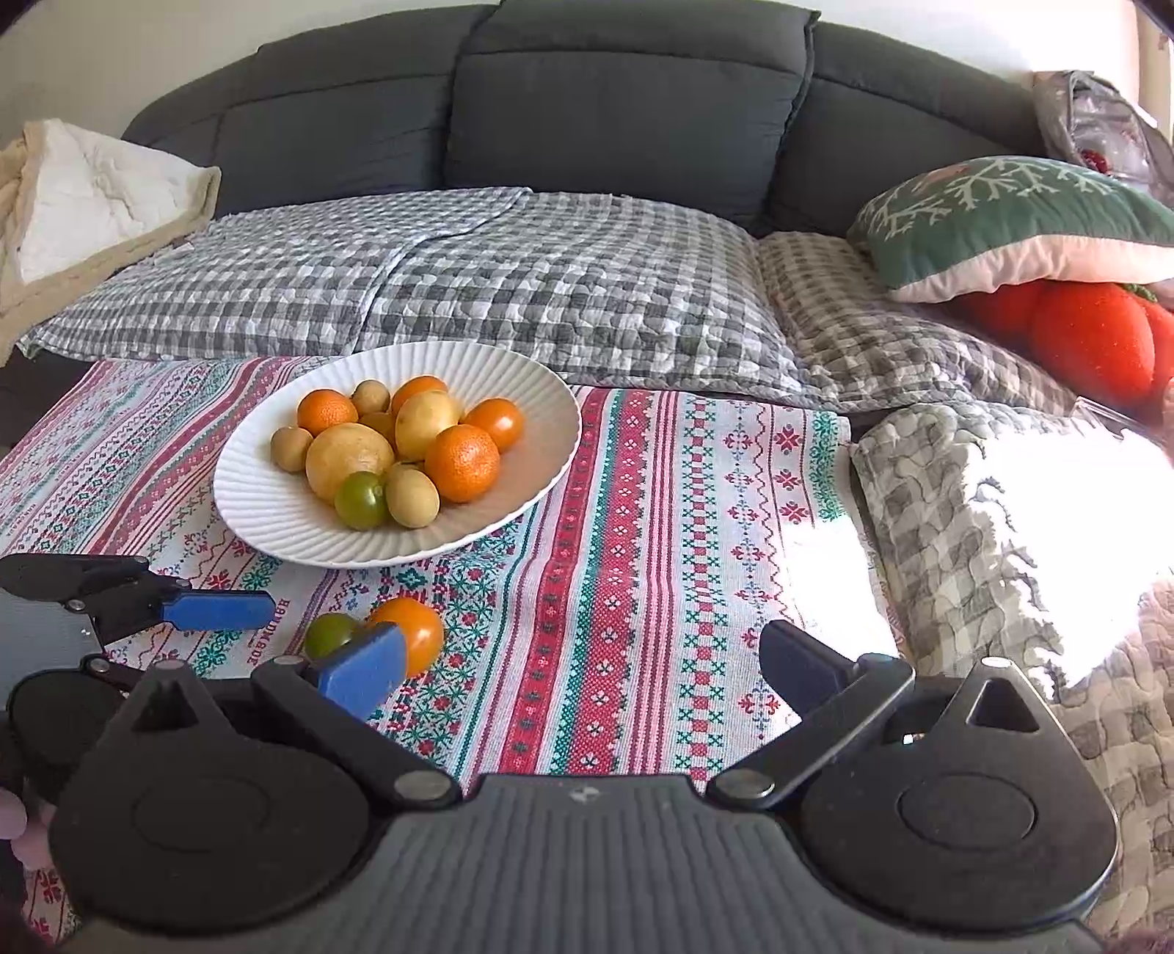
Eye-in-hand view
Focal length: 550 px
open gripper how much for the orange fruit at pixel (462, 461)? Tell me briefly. Best guess: 3.5 cm.
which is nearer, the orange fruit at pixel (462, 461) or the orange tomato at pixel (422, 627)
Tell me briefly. Should be the orange tomato.
